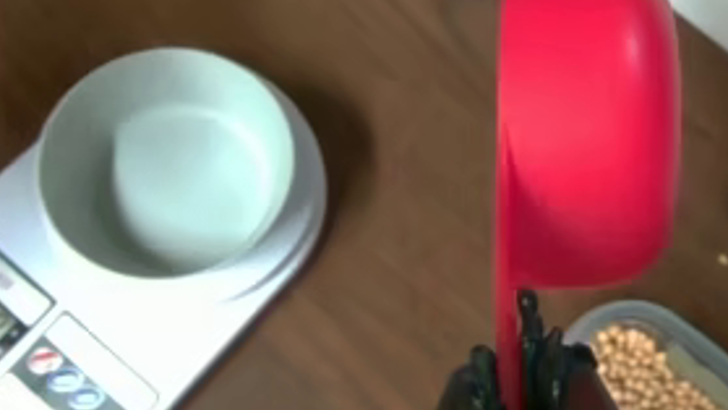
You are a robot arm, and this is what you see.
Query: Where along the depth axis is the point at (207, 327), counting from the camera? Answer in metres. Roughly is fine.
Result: 0.47 metres
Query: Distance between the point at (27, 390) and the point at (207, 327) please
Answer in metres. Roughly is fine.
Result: 0.09 metres
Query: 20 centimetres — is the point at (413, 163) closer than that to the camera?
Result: No
